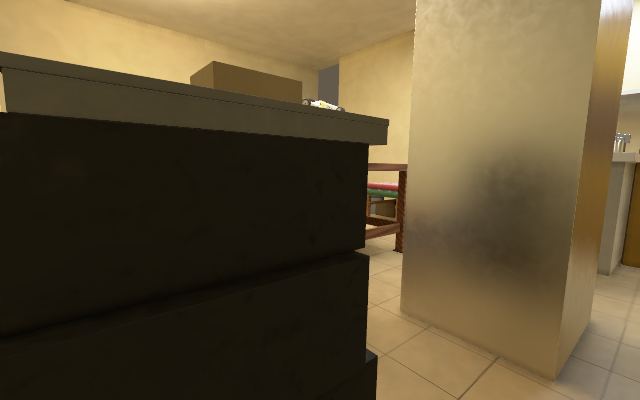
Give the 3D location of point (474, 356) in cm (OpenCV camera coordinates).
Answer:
(63.0, 63.8, 121.0)

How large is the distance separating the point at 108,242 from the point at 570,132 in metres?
1.300

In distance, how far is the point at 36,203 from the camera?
353 mm

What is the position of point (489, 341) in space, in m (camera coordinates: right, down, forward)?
(0.704, 0.588, 1.232)

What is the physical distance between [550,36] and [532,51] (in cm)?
6.1

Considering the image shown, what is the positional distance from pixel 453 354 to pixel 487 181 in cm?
72.2

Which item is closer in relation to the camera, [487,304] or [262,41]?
[487,304]

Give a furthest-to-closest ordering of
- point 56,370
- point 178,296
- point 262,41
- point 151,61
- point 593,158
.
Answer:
point 262,41 → point 151,61 → point 593,158 → point 178,296 → point 56,370

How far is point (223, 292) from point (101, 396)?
18.7 centimetres

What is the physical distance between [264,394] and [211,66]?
63.1 cm

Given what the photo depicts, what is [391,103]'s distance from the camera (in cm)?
496.7

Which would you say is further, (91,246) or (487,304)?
(487,304)

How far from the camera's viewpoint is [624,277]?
2.122 metres

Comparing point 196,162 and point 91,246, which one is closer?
point 91,246

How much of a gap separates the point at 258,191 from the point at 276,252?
12.7 centimetres

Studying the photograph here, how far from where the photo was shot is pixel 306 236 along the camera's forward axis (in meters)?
0.623

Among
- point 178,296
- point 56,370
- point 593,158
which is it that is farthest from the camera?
point 593,158

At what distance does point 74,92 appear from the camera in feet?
1.196

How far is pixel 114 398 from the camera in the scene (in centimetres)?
38.3

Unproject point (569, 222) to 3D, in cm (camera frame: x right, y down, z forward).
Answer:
(84.8, 7.6, 100.8)

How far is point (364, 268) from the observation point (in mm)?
678

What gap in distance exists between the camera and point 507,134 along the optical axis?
113.3cm

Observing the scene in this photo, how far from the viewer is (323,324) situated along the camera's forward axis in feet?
2.010
